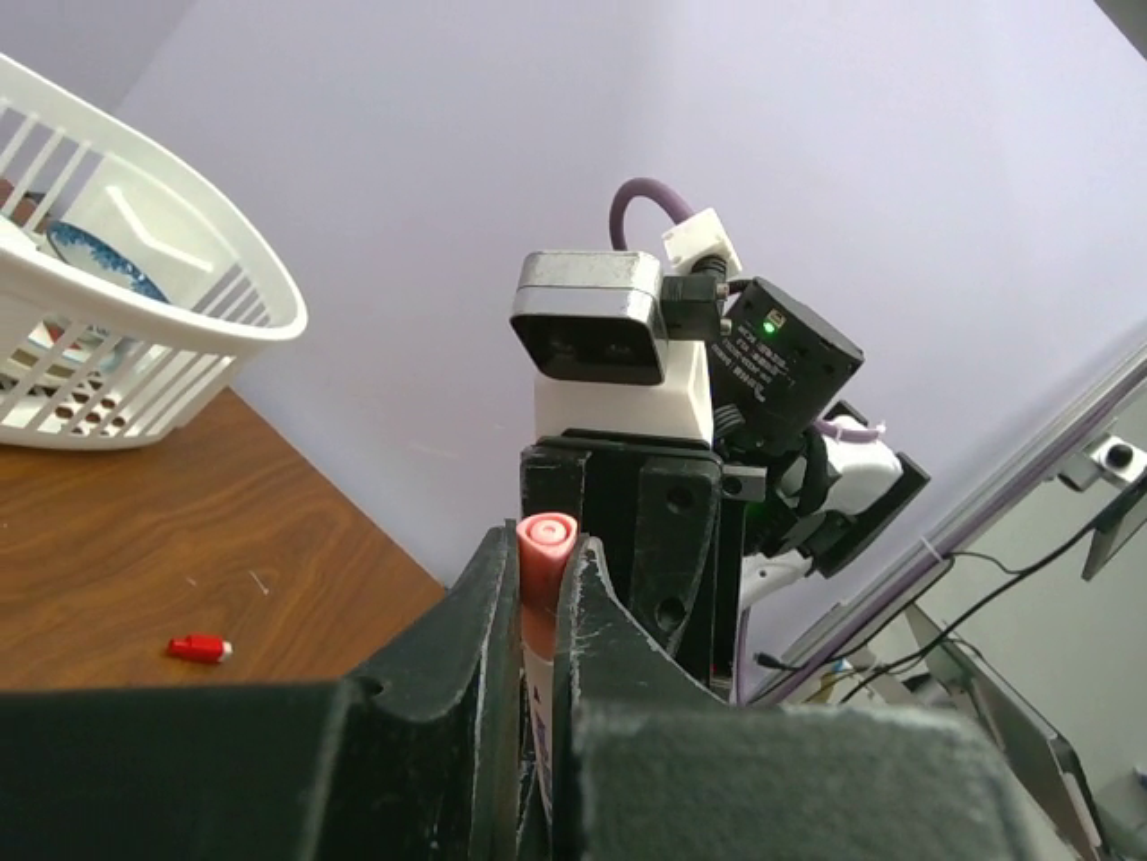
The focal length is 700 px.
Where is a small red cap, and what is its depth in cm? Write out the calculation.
Pixel: (198, 646)
Edge pixels: (169, 644), (231, 651)
Apparent size = √((231 − 169)² + (651 − 644)²) = 62 px
Actual size ≈ 3.9 cm
Distance = focal length × actual size ÷ apparent size = 700 × 3.9 ÷ 62 = 44.0 cm
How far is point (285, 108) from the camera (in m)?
0.790
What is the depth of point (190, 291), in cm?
70.2
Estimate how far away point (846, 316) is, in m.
0.756
